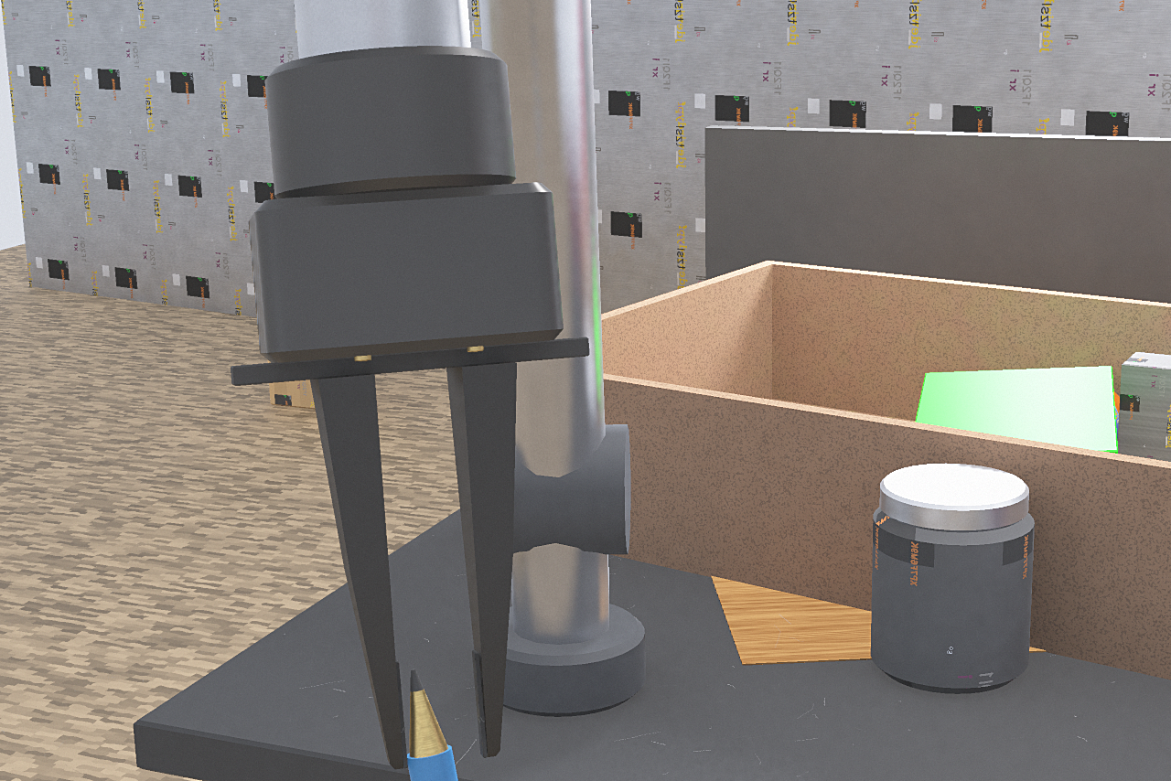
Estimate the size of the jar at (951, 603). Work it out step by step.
Actual span ≈ 12.8 cm
Edge pixels: (950, 693), (954, 464)
Apparent span = √((954 − 950)² + (693 − 464)²) = 229 px
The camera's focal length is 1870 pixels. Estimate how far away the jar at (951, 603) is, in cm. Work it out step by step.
Depth = focal length × actual span / apparent span = 1870 × 12.8 / 229 = 104.5 cm
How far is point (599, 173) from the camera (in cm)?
477.2
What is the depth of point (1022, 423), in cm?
123.0
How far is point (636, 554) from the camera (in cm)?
122.4
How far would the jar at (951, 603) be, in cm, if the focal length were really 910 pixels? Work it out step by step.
Depth = focal length × actual span / apparent span = 910 × 12.8 / 229 = 50.9 cm
